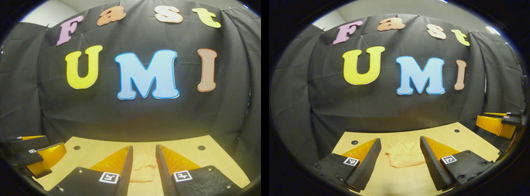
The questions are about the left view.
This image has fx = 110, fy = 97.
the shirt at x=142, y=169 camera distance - 39 centimeters.
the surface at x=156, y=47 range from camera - 54 centimeters.
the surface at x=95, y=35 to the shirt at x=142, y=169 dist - 96 centimeters.
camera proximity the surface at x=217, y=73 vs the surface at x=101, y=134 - The surface at x=217, y=73.
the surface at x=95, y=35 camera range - 59 centimeters.
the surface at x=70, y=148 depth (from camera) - 56 centimeters.
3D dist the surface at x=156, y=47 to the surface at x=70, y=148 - 93 centimeters.
